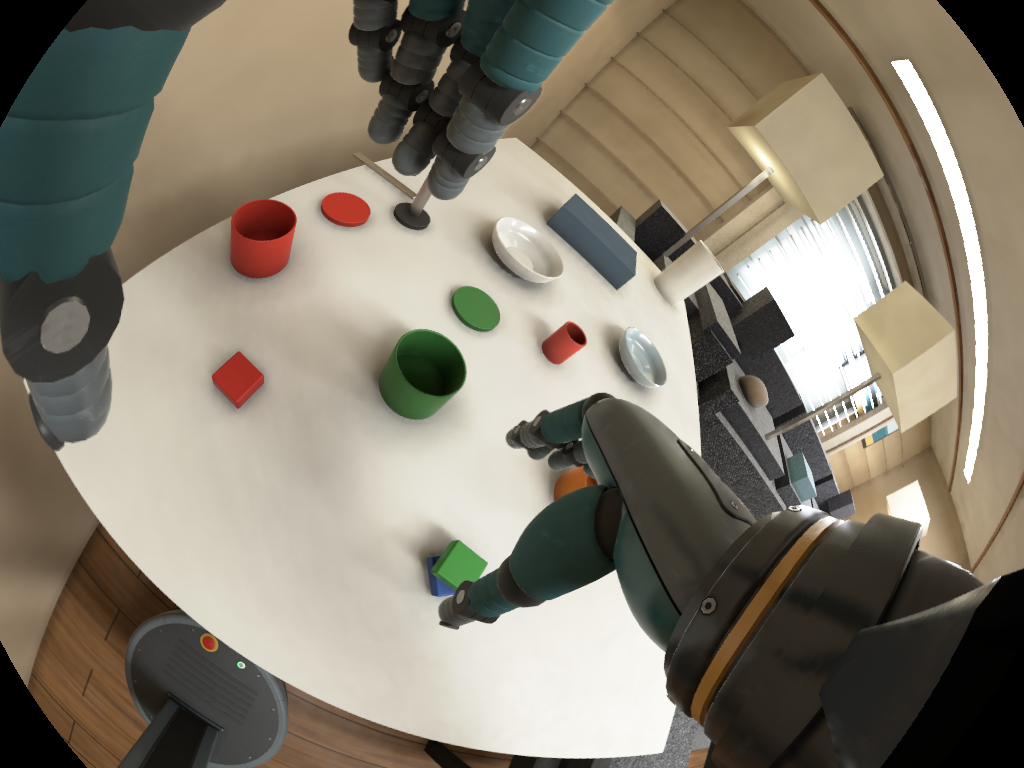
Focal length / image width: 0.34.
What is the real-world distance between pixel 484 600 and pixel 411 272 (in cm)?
37.1

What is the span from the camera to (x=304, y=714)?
54.1cm

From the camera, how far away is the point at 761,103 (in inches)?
37.19

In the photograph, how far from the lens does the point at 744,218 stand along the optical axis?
6.001 ft

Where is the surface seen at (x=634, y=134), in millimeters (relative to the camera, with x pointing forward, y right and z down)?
(2016, 925, -1883)

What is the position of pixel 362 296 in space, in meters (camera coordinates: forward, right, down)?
(0.335, -0.159, -0.093)

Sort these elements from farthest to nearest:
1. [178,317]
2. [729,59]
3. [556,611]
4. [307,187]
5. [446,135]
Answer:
[729,59], [307,187], [556,611], [178,317], [446,135]

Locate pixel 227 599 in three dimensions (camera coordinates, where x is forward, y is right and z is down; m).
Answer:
(0.146, -0.196, 0.148)

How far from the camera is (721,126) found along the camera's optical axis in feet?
5.602

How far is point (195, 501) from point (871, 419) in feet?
14.846

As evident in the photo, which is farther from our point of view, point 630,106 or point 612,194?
point 612,194

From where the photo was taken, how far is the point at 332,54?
0.379 m

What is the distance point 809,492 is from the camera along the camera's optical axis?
5.993 ft

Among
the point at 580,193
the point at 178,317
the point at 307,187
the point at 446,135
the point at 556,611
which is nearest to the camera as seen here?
the point at 446,135

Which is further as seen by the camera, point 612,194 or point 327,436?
point 612,194

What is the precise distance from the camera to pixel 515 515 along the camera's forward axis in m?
0.324

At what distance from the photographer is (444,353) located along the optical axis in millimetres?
323

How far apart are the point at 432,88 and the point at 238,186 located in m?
0.719

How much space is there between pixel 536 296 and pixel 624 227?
4.188ft

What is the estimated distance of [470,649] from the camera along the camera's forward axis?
0.230 meters

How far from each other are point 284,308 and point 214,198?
49.1 cm

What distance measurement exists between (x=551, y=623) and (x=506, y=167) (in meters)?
0.912

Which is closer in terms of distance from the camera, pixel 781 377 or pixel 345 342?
pixel 345 342
